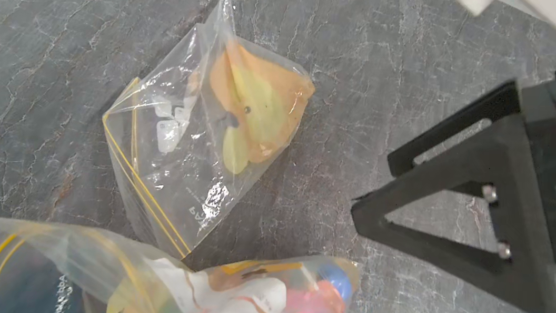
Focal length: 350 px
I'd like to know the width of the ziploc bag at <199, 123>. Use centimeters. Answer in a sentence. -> The ziploc bag at <199, 123> is approximately 19.7 centimeters in width.
